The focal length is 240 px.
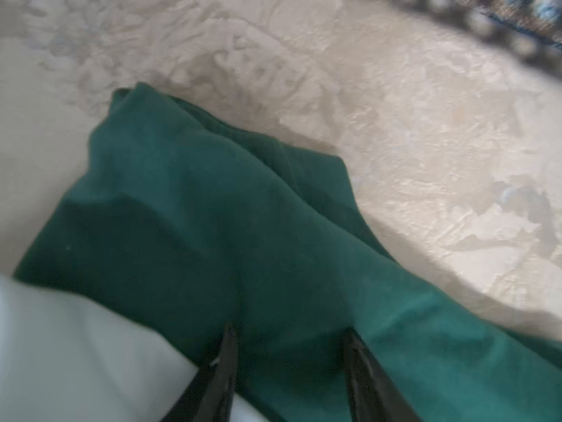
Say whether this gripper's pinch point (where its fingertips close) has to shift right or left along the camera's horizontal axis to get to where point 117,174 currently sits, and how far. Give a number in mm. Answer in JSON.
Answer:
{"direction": "left", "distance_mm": 71}

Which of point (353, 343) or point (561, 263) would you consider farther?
point (561, 263)

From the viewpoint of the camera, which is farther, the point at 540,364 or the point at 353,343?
the point at 540,364

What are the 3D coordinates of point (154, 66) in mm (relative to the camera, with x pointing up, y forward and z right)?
(62, 109, -58)

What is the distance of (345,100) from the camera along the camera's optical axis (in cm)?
11.5

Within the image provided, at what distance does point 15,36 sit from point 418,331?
0.701 feet

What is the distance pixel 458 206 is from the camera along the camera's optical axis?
0.117 metres

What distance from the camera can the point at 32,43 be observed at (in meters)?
0.106

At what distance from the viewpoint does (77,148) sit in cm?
10.6

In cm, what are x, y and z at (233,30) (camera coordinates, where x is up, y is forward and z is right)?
(8.1, 11.3, -2.3)

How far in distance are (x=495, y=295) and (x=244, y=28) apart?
0.176m

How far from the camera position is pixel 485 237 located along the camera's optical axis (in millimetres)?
117

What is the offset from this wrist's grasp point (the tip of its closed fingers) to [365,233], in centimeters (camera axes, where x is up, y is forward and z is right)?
(3.9, 1.5, 3.7)

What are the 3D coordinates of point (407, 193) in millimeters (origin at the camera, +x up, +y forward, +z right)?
(8, 115, 63)

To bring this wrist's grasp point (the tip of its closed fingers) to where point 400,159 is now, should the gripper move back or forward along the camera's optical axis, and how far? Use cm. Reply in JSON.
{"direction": "forward", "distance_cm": 2.1}

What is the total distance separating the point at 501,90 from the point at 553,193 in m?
0.059

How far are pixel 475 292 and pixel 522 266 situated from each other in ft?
0.098

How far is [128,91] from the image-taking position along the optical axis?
0.345 feet

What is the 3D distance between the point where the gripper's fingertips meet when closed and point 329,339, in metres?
0.016

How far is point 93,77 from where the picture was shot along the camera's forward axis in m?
0.107

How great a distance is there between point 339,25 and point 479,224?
0.119 m

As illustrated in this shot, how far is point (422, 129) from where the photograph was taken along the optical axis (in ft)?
0.385

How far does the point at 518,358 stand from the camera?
10.5 cm

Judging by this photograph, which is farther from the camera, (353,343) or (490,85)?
(490,85)

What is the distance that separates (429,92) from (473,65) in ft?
0.099
